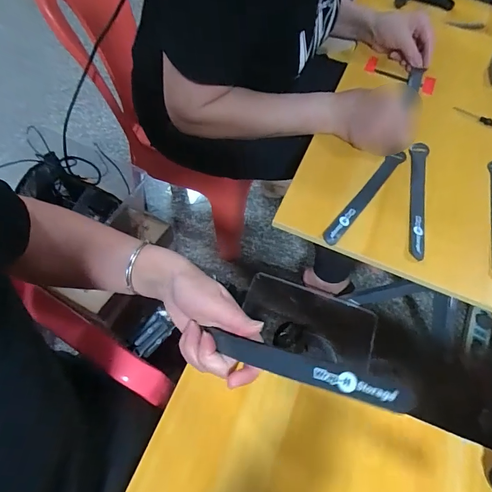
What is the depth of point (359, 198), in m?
0.480
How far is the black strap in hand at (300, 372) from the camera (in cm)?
28.1
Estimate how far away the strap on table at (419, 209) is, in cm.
49.0
